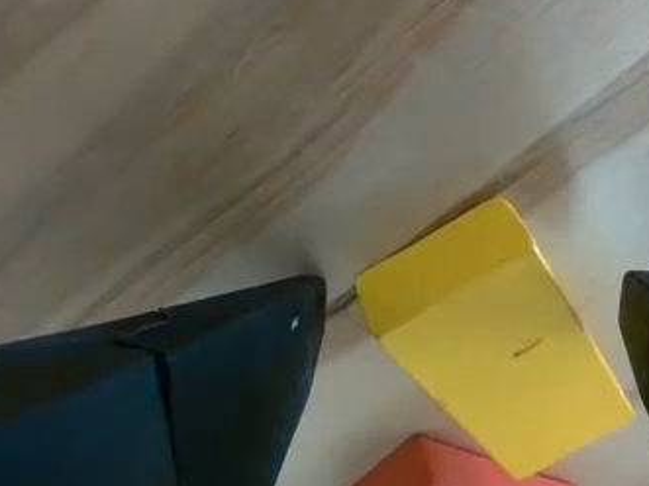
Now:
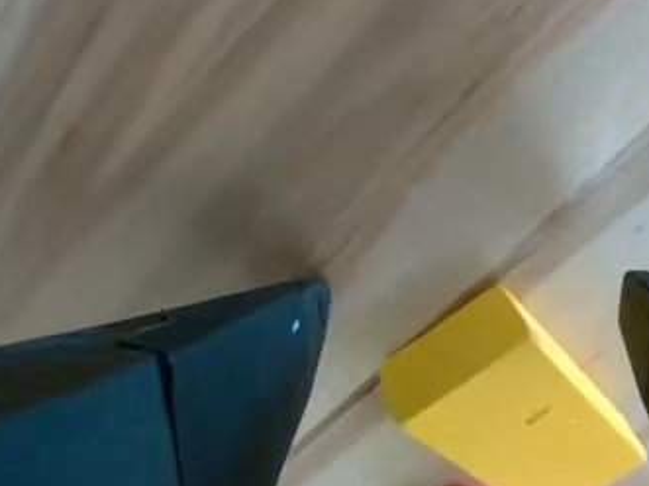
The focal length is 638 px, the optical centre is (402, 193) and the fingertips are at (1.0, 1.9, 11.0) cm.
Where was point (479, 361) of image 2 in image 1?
[469, 276]
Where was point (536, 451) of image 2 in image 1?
[522, 390]
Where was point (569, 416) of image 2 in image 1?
[561, 351]
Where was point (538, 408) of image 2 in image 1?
[528, 339]
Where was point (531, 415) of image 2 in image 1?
[519, 346]
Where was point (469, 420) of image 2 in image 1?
[452, 344]
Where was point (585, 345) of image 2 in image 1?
[579, 285]
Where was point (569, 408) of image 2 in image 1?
[562, 342]
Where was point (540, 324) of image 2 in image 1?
[537, 246]
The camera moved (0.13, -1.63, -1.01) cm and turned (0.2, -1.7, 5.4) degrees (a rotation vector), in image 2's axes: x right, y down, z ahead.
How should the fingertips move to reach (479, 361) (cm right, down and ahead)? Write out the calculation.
Match in image 1: (469, 276)
Lens distortion: small
With the camera's turn undone = (469, 276) rotated by (-0.2, 1.7, -5.4) degrees = (496, 271)
Shift in y = 271 - 361 = -90 px
Pixels from centre = 271 - 193 = 78 px
Depth = (focal length * move down - pixels from centre * move ahead) / shift = (638 * (-1.63) - 78 * (-1.01)) / (-90) = (-1039.94 - (-78.78)) / (-90) = -961.16 / (-90) = 10.7 cm
Right of the camera = (x - centre x) * depth / focal length = (479 - 402) * 10.7 / 638 = 1.3 cm
Down from the camera = (y - centre y) * depth / focal length = (361 - 193) * 10.7 / 638 = 2.8 cm
From the fingertips = (right, down, depth) - fingertips = (1.3, 2.8, 10.7) - (1.0, 1.9, 11.0) = (0.3, 0.9, -0.3) cm
Between the fingers? yes
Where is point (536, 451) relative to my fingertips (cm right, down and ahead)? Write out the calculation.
Match in image 1: (522, 390)
Lens distortion: small
With the camera's turn undone = (522, 390) rotated by (-0.2, 1.7, -5.4) degrees = (560, 381)
Shift in y = 381 - 451 = -70 px
Pixels from centre = 381 - 193 = 188 px
Depth = (focal length * move down - pixels from centre * move ahead) / shift = (638 * (-1.63) - 188 * (-1.01)) / (-70) = (-1039.94 - (-189.88)) / (-70) = -850.06 / (-70) = 12.1 cm
Right of the camera = (x - centre x) * depth / focal length = (536 - 402) * 12.1 / 638 = 2.5 cm
Down from the camera = (y - centre y) * depth / focal length = (451 - 193) * 12.1 / 638 = 4.9 cm
From the fingertips = (right, down, depth) - fingertips = (2.5, 4.9, 12.1) - (1.0, 1.9, 11.0) = (1.5, 3.0, 1.1) cm
Between the fingers? no
